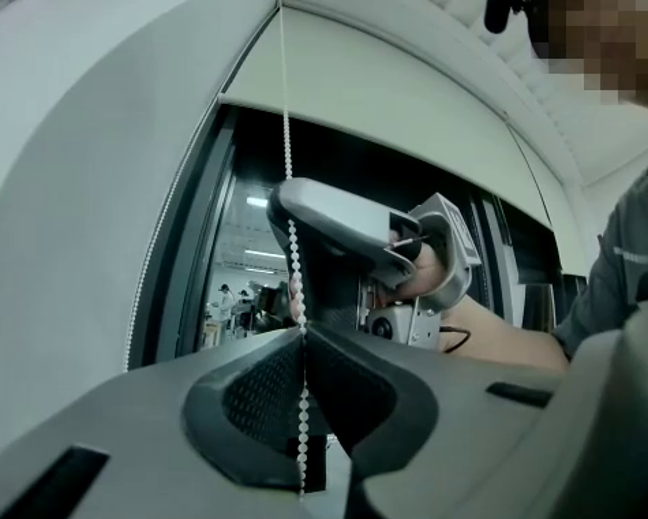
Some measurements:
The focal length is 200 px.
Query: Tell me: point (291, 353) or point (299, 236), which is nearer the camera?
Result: Pretty sure it's point (291, 353).
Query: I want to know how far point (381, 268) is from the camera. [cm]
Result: Somewhere near 15.8 centimeters.
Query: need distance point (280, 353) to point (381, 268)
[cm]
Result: Roughly 10.1 centimeters.
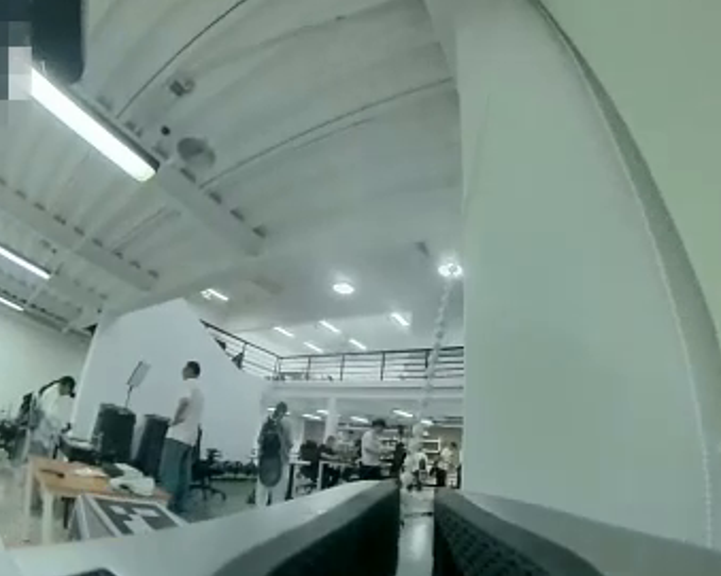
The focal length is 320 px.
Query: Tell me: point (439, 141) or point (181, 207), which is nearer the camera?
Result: Pretty sure it's point (439, 141).
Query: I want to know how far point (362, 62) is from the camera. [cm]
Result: Somewhere near 128.9 centimeters.
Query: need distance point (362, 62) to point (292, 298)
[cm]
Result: Roughly 308.9 centimeters.
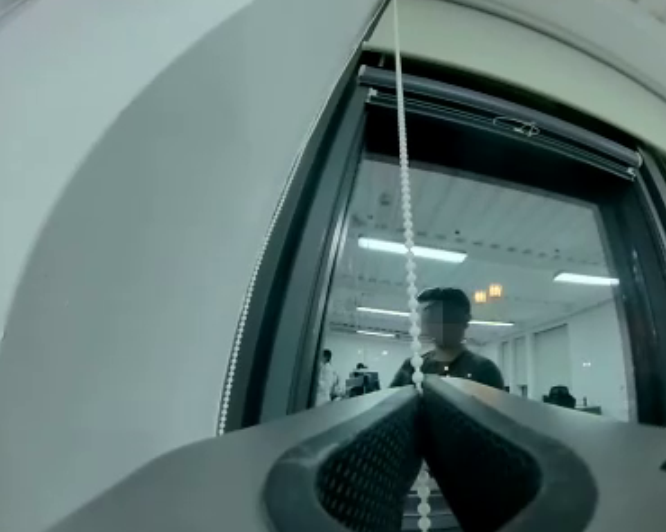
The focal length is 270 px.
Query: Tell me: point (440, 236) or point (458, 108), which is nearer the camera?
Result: Pretty sure it's point (458, 108).
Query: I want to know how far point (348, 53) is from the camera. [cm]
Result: Somewhere near 50.5 centimeters.
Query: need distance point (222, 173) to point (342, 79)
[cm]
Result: Roughly 40.3 centimeters.
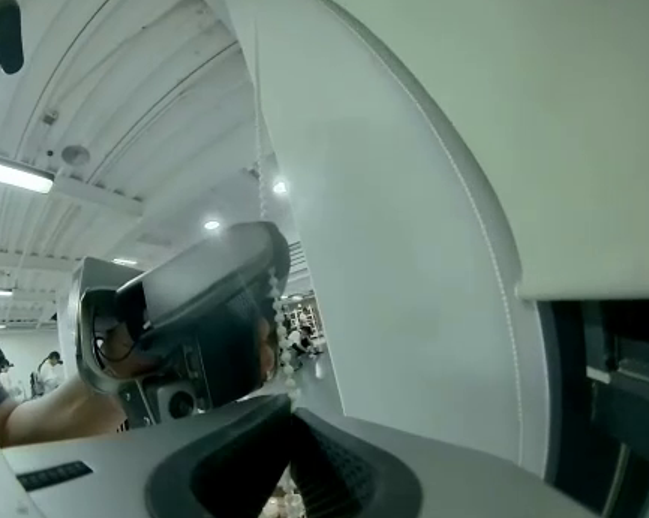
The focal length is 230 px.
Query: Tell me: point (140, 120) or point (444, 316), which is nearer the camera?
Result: Pretty sure it's point (444, 316).
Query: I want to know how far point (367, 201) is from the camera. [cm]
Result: Somewhere near 26.9 centimeters.
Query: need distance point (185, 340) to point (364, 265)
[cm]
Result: Roughly 19.6 centimeters.
